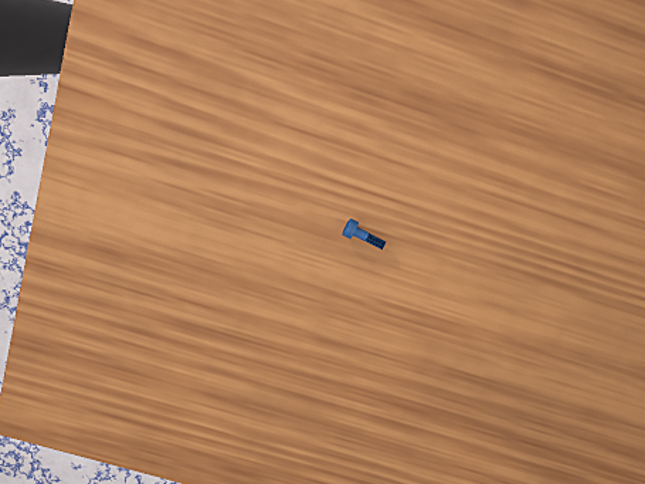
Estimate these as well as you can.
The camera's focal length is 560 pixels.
(1) Depth-wise, which is further back, the spot at pixel (312, 131) or the spot at pixel (634, 460)?
Solution: The spot at pixel (634, 460)
(2) Depth-wise, which is further back, the spot at pixel (367, 443) or the bolt near (362, 234)?
Solution: The spot at pixel (367, 443)
(3) Where along the depth axis is the spot at pixel (613, 283), counting from the camera?
Solution: 34.3 cm
(4) Can you estimate how far the spot at pixel (367, 443) is from the bolt near (362, 234)?
Solution: 15.1 cm
